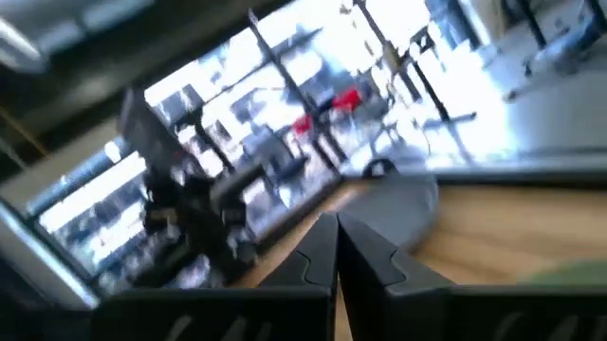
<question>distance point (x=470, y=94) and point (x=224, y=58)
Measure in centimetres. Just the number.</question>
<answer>302.4</answer>
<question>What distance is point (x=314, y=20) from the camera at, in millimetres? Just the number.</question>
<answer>3852</answer>
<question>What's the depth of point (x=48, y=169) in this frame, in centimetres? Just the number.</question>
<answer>309.7</answer>
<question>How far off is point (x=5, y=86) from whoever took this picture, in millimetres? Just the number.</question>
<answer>2908</answer>
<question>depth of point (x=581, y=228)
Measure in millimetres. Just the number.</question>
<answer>302</answer>
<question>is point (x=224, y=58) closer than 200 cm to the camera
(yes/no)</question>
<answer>No.</answer>
